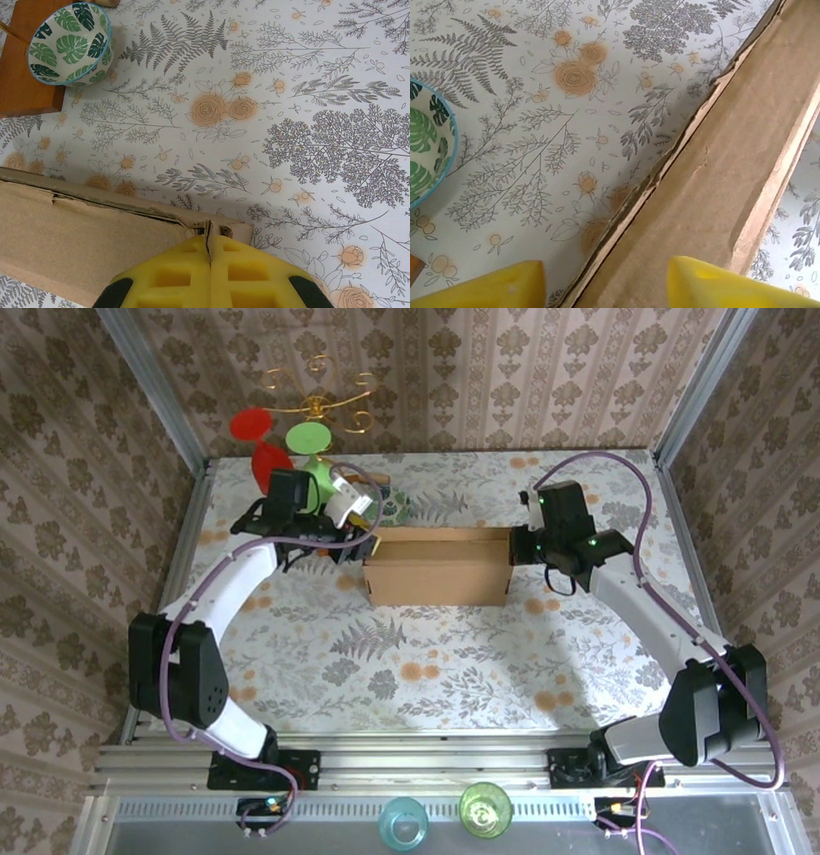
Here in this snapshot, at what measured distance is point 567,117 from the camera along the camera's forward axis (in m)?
0.335

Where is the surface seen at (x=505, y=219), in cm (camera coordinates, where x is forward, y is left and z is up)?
(27.9, 9.0, -5.4)

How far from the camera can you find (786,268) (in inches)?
12.29

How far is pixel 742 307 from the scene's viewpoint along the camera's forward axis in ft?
0.242

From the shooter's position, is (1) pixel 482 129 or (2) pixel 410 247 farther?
(1) pixel 482 129

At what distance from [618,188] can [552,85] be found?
0.127 metres

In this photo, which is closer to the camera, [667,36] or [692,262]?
[692,262]

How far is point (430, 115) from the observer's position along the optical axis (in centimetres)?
26.4

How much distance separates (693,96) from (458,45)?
256mm

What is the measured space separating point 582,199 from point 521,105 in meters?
0.111

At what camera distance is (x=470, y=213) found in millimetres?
275

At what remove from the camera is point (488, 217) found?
276 mm

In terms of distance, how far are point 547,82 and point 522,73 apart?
0.091ft

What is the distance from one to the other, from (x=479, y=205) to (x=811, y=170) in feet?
1.092

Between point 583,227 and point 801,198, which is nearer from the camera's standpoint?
point 583,227

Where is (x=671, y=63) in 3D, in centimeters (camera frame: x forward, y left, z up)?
(39.7, -6.4, 10.5)

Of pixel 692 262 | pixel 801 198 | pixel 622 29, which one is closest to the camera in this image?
pixel 692 262

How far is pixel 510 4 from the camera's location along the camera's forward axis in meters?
0.388

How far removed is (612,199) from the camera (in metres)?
0.307

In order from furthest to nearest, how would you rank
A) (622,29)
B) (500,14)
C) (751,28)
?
(751,28) → (622,29) → (500,14)

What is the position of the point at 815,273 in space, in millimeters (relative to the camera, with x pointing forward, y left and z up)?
(316, -181, -108)

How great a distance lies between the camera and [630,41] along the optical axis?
39.9cm

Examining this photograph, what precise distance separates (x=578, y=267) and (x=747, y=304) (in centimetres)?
21.7
